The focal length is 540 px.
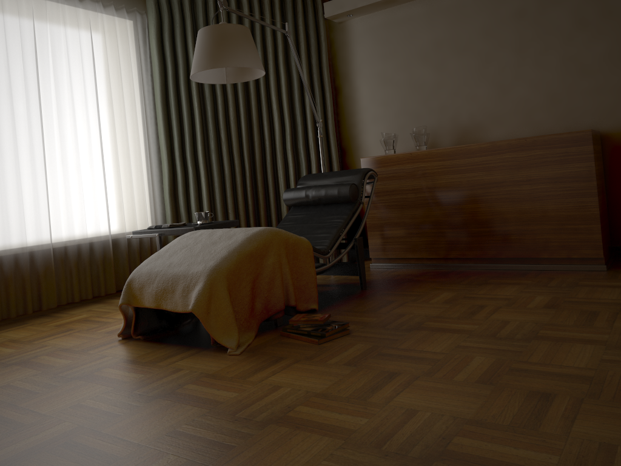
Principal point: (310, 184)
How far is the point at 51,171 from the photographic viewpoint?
12.3 feet

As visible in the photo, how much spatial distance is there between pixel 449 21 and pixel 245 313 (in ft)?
9.73

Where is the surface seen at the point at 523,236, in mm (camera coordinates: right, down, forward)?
(1445, 350, 3640)

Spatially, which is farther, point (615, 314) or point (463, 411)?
point (615, 314)

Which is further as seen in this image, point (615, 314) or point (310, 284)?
point (310, 284)

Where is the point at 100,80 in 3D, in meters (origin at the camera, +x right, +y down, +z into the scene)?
(-1.63, -0.81, 4.14)

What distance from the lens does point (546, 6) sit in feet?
12.8

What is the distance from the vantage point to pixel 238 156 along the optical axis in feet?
15.0

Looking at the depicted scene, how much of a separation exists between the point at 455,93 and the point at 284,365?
2901 mm

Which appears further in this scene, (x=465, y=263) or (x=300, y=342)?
(x=465, y=263)

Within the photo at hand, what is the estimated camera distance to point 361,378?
1.92 metres

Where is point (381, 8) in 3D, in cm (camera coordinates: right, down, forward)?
(61, -151, 460)

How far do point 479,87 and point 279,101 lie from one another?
1.69m

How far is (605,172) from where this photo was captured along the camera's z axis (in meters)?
3.73

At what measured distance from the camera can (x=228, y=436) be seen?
1.56m

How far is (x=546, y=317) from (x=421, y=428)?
4.12 ft

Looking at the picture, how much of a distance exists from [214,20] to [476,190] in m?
2.56

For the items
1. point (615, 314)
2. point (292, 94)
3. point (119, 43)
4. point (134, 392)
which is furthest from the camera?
point (292, 94)

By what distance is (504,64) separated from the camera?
161 inches

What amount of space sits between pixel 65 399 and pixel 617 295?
2609mm

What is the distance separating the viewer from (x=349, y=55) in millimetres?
4849

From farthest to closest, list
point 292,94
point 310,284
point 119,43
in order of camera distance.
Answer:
point 292,94 > point 119,43 > point 310,284

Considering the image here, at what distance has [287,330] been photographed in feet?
8.35
